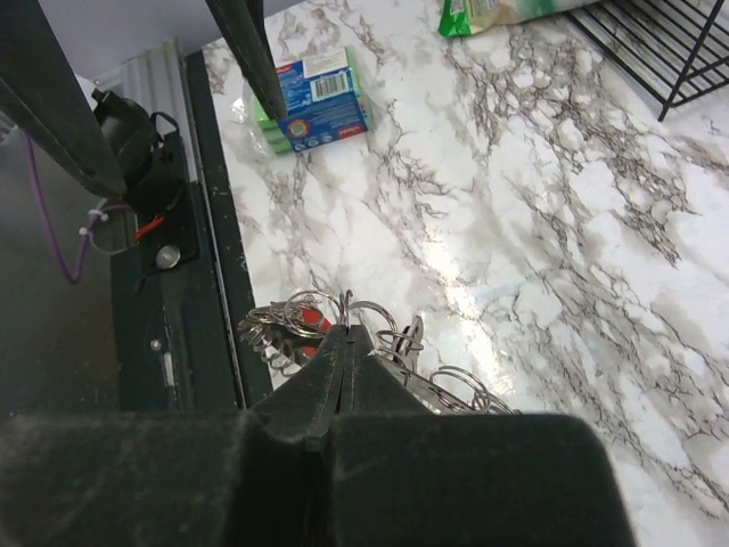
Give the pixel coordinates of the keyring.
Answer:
(271, 333)

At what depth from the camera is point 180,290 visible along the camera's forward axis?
49.1 centimetres

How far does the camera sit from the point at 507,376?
0.381m

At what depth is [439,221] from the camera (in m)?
0.453

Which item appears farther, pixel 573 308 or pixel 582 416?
pixel 573 308

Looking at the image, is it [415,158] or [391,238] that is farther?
[415,158]

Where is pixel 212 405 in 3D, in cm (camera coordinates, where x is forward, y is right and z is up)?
(43.2, -15.0, -12.5)

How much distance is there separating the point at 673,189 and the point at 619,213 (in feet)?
0.178

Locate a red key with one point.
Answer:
(314, 320)

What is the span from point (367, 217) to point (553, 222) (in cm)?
18.4

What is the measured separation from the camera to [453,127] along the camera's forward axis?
0.494 meters

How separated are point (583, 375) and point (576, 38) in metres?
0.383

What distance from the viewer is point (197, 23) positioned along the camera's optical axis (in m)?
0.649

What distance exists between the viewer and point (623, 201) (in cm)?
41.7

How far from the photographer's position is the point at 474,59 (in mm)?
524

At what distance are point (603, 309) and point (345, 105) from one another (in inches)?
12.75

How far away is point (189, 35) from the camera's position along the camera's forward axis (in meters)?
0.664

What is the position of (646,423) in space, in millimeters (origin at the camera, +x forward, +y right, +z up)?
(344, 217, -115)

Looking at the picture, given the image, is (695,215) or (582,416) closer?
(582,416)
